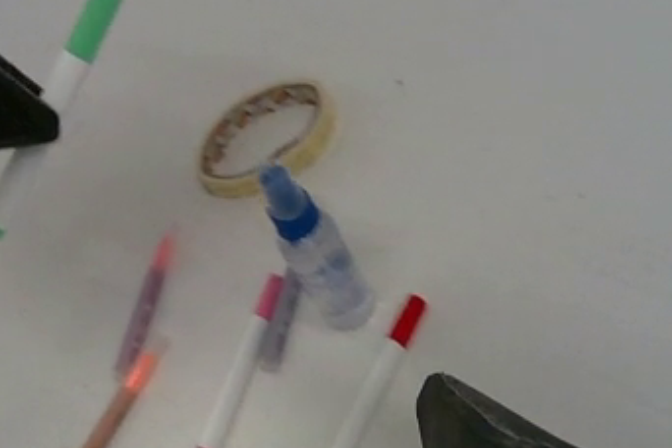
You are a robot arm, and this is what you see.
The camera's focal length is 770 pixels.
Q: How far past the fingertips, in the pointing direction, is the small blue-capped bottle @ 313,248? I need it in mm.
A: The small blue-capped bottle @ 313,248: 182 millimeters.
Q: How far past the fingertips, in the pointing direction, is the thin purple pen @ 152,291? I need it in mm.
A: The thin purple pen @ 152,291: 250 millimeters.
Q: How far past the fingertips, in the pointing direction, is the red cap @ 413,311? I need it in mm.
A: The red cap @ 413,311: 188 millimeters.
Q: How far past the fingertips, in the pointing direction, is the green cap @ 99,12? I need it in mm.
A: The green cap @ 99,12: 207 millimeters.
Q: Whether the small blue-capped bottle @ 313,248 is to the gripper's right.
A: yes
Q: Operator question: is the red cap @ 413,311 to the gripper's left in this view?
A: no
